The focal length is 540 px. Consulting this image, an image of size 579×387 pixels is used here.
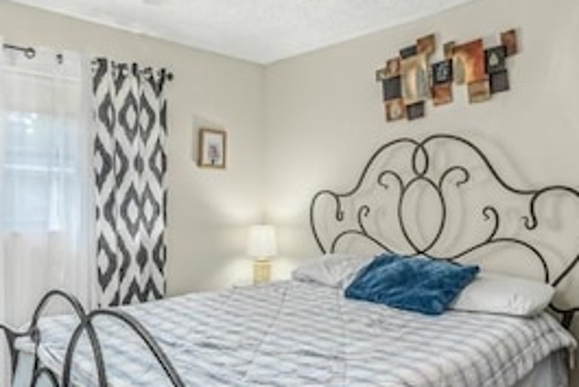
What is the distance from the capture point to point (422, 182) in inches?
138

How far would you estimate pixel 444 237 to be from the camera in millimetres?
3374

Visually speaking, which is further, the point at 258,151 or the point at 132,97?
the point at 258,151

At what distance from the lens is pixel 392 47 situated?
12.1 feet

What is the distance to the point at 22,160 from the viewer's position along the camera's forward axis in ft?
10.5

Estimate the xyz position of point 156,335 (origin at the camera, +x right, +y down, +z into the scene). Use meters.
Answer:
(-0.57, 0.60, 2.27)

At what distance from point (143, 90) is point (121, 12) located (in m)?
0.55

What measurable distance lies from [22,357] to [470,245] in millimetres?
2461

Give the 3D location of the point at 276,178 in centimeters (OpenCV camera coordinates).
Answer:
(-12, -13, 453)

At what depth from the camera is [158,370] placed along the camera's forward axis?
177 cm

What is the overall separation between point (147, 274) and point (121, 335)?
63.4 inches

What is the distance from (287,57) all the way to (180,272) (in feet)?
6.35

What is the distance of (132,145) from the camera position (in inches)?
144

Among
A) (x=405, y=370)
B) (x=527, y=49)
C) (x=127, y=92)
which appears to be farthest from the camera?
(x=127, y=92)

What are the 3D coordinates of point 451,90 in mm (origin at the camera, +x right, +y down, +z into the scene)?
(994, -635, 3350)

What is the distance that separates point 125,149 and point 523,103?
8.20 feet

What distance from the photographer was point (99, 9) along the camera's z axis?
3363 millimetres

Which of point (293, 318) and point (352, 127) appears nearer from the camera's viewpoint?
point (293, 318)

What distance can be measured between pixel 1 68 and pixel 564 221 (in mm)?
3251

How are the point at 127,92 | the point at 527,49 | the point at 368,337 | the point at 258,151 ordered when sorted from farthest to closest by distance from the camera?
the point at 258,151
the point at 127,92
the point at 527,49
the point at 368,337

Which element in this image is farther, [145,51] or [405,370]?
[145,51]

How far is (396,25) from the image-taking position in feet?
12.0

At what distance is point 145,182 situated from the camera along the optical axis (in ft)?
12.2
